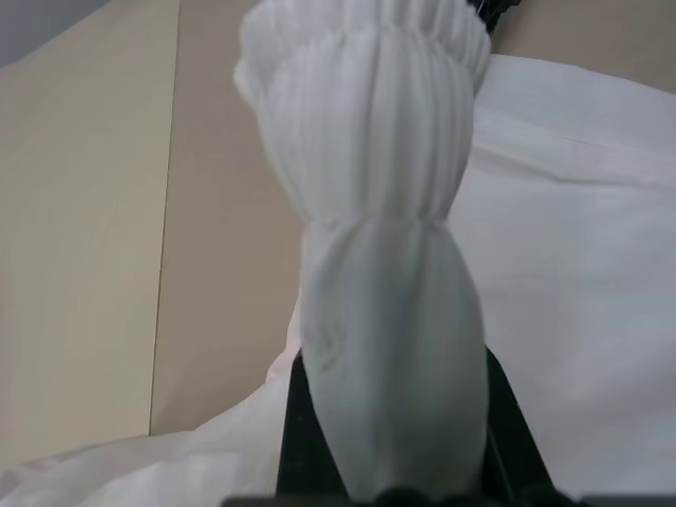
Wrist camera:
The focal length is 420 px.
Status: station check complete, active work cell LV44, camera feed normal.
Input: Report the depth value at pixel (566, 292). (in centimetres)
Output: About 18.6 cm.
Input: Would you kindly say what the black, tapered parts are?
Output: Gripper fingers
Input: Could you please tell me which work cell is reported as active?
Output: The active work cell is LV44.
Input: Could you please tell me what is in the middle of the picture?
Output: Gathered white fabric
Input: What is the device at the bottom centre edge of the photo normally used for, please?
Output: Grasping and holding things
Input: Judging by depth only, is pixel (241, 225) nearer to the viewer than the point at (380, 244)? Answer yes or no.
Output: No.
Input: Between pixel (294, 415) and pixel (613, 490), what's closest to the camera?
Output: Pixel (294, 415).
